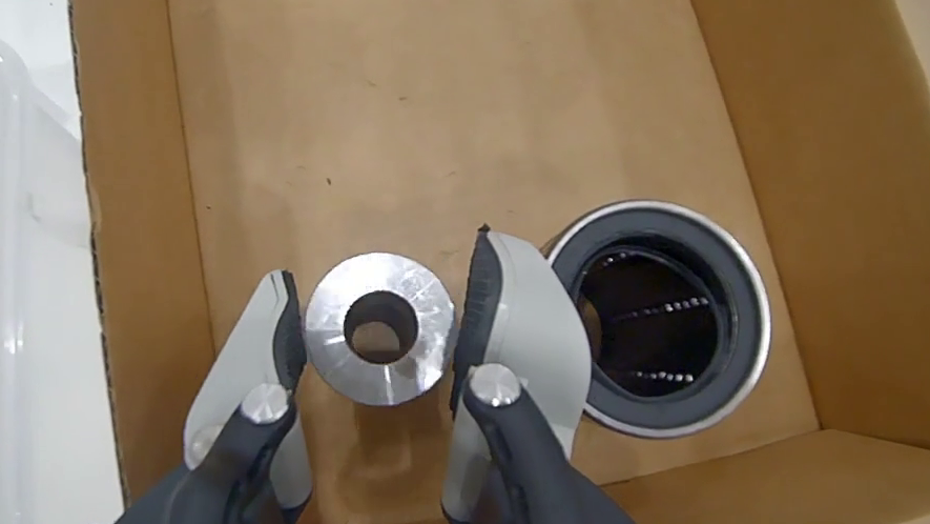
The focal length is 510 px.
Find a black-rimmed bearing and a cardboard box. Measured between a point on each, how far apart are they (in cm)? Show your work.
Black-rimmed bearing: at (658, 414), depth ≈ 10.3 cm
Cardboard box: at (418, 36), depth ≈ 19.1 cm
Gap in the image plane ≈ 12.9 cm
Depth gap = 19.1 - 10.3 = 8.8 cm
Distance = sqrt(gap in the image plane^2 + depth gap^2) = sqrt(12.9^2 + 8.8^2) = 15.6 cm
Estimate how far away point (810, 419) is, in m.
0.166
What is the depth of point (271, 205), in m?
0.183
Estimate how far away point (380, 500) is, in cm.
16.8
